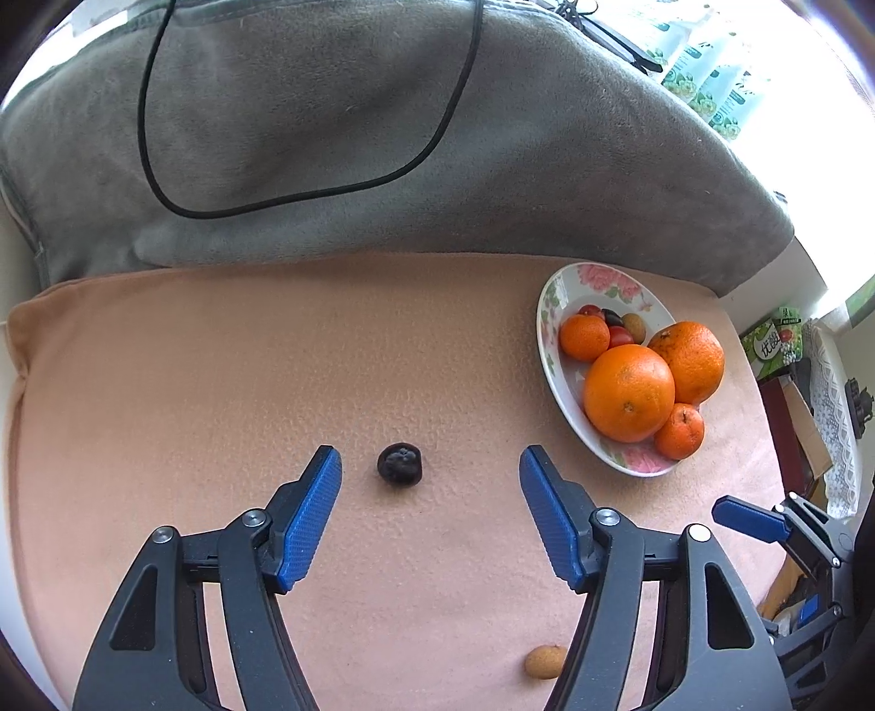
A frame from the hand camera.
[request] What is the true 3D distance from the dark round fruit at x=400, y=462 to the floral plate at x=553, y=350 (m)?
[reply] It comes to 0.129 m.
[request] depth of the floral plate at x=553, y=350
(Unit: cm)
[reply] Roughly 22.0 cm from the viewpoint.
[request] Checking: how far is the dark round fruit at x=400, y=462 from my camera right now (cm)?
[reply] 15.8 cm, roughly.
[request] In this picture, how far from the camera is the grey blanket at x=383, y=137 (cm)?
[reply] I'd estimate 16.3 cm.
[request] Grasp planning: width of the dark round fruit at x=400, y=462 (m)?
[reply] It's about 0.022 m across.
